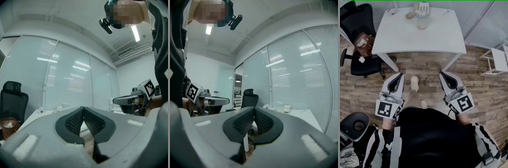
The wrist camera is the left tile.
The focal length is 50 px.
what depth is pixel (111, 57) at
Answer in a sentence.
In camera coordinates, pixel (111, 57) has a depth of 9.1 feet.
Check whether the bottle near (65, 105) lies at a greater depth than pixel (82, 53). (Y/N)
N
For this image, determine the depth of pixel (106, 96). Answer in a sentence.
The photo places pixel (106, 96) at a depth of 5.3 feet.
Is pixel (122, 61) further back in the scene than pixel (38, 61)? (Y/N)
Y
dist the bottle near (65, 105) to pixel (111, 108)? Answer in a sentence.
The segment joining the bottle near (65, 105) and pixel (111, 108) has a length of 6.1 feet.
